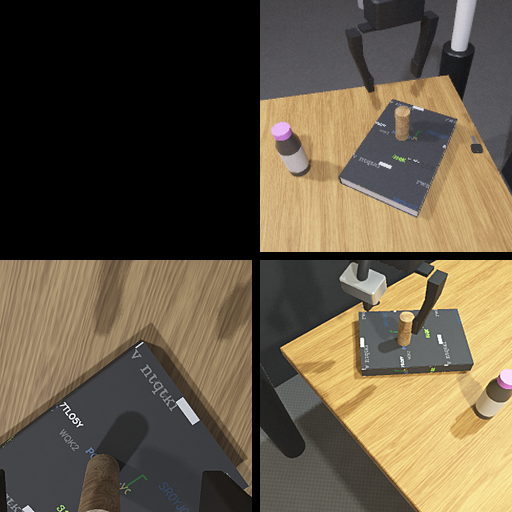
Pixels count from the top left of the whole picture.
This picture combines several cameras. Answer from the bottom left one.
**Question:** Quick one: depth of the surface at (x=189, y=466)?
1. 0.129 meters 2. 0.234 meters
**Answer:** 2

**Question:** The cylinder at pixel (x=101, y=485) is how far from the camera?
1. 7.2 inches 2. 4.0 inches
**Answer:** 1

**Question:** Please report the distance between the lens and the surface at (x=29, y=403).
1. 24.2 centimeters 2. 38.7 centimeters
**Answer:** 1

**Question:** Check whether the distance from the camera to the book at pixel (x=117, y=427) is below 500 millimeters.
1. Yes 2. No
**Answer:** 1

